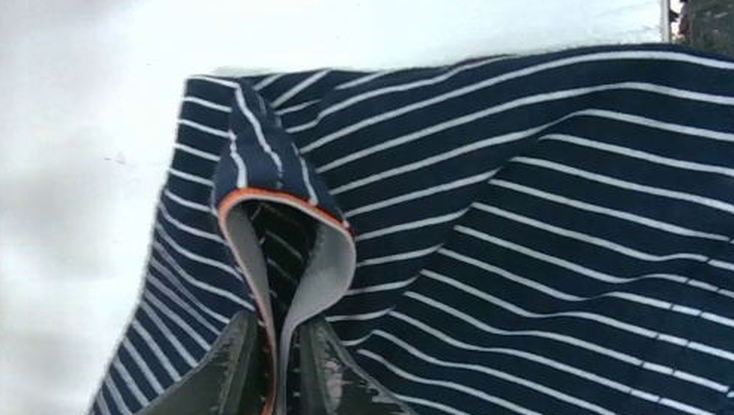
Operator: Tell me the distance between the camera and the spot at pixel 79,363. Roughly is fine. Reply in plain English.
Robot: Its depth is about 211 millimetres.
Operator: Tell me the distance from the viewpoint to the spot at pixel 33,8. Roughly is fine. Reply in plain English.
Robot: About 213 millimetres from the camera.
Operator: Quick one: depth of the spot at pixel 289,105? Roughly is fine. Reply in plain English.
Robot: The depth is 168 millimetres.
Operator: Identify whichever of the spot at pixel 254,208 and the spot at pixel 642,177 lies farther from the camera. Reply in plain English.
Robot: I think the spot at pixel 254,208.
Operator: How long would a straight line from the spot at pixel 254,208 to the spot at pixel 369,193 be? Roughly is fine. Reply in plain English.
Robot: roughly 28 millimetres
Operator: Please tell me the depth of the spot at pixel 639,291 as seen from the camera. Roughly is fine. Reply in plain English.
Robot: It's roughly 137 millimetres from the lens.
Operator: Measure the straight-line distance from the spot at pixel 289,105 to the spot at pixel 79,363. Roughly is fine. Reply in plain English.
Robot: About 122 millimetres apart.
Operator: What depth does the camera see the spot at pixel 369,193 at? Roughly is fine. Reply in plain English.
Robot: 157 millimetres.
